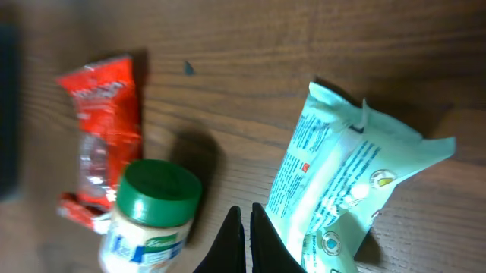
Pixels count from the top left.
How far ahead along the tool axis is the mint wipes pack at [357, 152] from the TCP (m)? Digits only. 0.046
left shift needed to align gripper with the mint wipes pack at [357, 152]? No.
